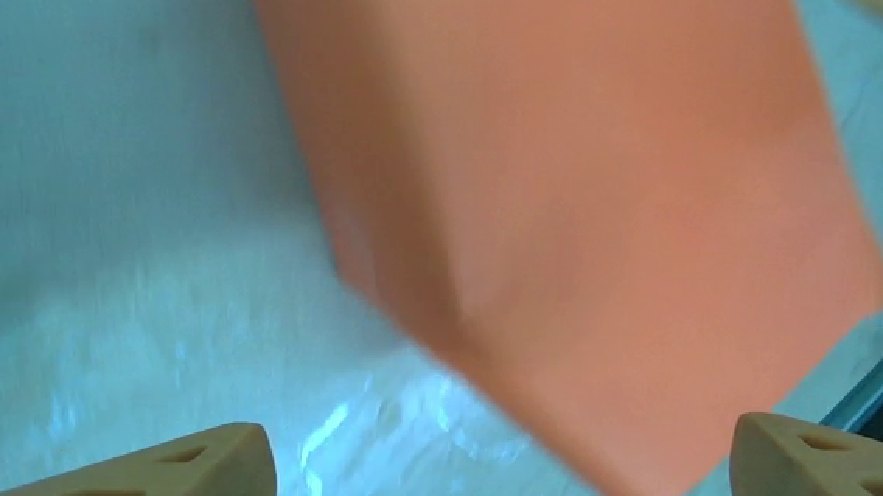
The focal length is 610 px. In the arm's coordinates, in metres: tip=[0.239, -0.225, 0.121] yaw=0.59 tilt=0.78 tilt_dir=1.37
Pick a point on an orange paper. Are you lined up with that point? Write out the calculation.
Orange paper: at (540, 55)
Going straight down, the gripper lands at: (291, 355)
Error right in the image ≈ 0.031 m
Error up in the image ≈ 0.075 m
Image right, in the arm's axes = (cos(yaw), sin(yaw)) = (cos(0.59), sin(0.59)) = (0.831, 0.556)
Image up, in the arm's axes = (-sin(yaw), cos(yaw)) = (-0.556, 0.831)
Move = error right × image right + error up × image up = 0.031 × (0.831, 0.556) + 0.075 × (-0.556, 0.831) = (-0.016, 0.080) m
Target = tip + move = (0.239, -0.225) + (-0.016, 0.080) = (0.223, -0.145) m
Length of the move = √((-0.016)² + 0.080²) = 0.082 m
Lined up (within 0.02 m)? 0.082 ≥ 0.02, so no
